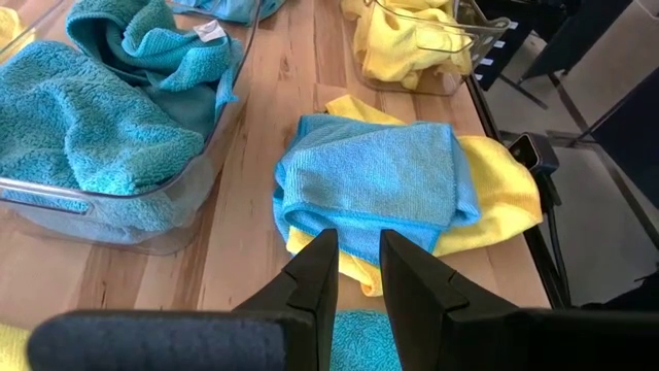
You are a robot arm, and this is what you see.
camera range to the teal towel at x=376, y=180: 28.3 cm.
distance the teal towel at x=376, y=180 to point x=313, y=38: 29.4 cm.
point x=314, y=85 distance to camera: 42.3 cm.
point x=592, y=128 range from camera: 186.2 cm.
